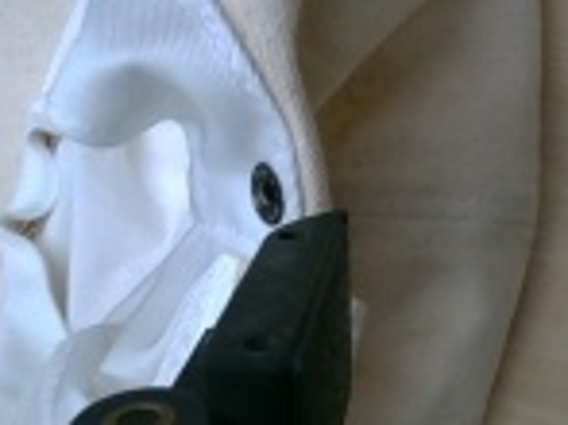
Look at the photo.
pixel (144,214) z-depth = 25cm
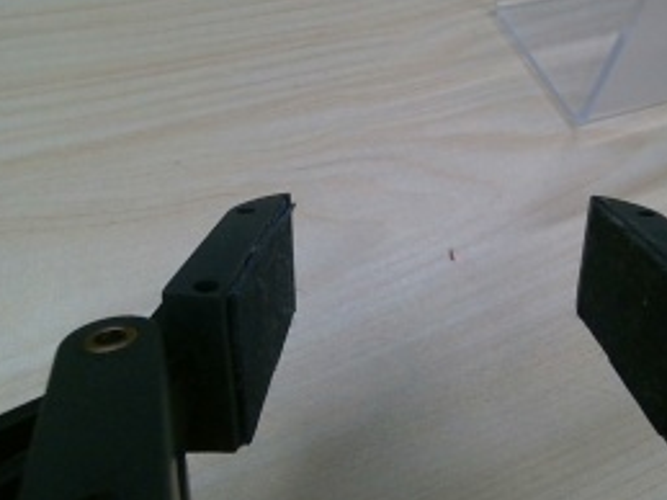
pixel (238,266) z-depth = 8cm
